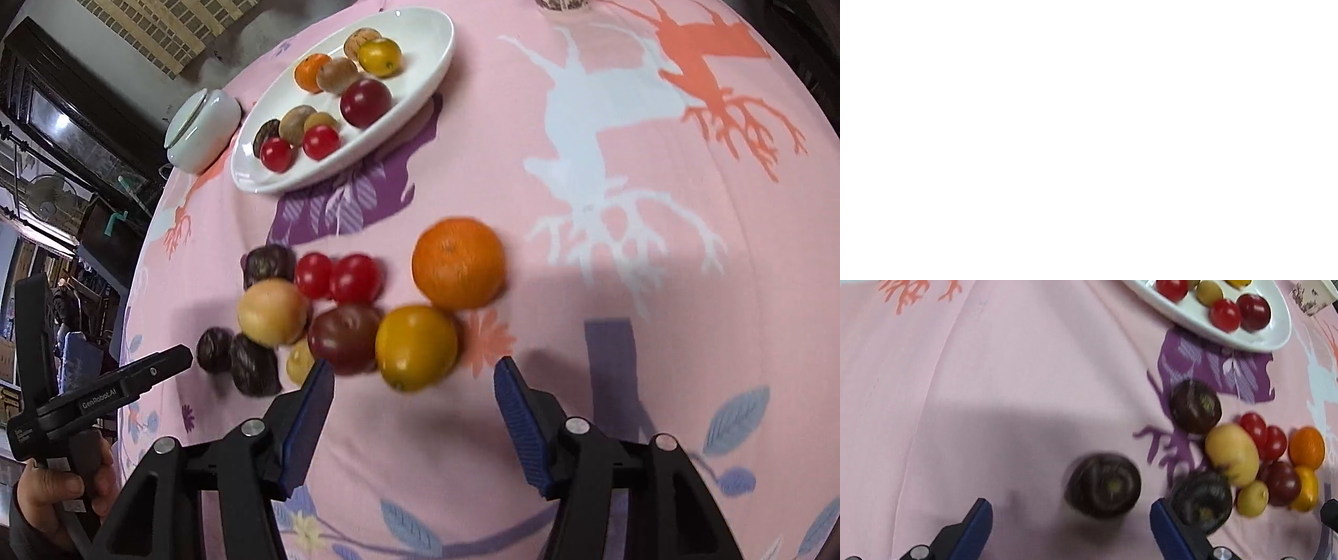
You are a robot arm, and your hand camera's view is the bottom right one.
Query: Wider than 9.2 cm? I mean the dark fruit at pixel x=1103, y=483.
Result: No.
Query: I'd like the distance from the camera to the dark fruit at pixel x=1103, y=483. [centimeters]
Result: The dark fruit at pixel x=1103, y=483 sits about 14.3 cm away.
